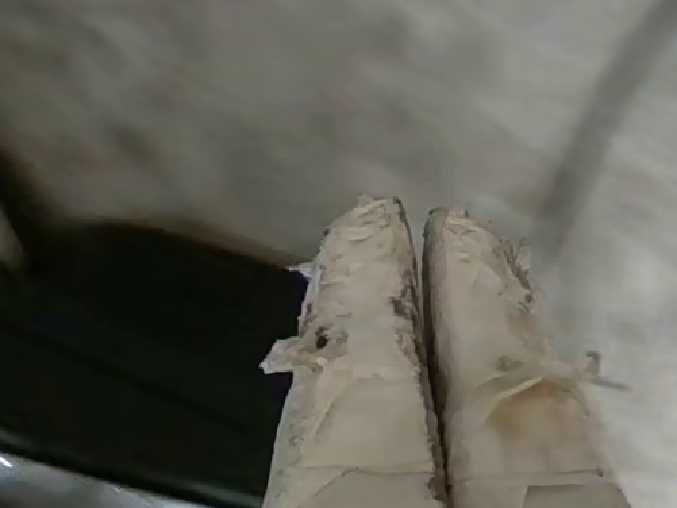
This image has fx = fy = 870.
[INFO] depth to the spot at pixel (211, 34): 45.2 centimeters
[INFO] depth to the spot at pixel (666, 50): 42.9 centimeters
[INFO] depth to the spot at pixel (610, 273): 52.2 centimeters
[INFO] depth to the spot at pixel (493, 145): 47.5 centimeters
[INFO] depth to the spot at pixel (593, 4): 42.0 centimeters
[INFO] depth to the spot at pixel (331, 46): 44.8 centimeters
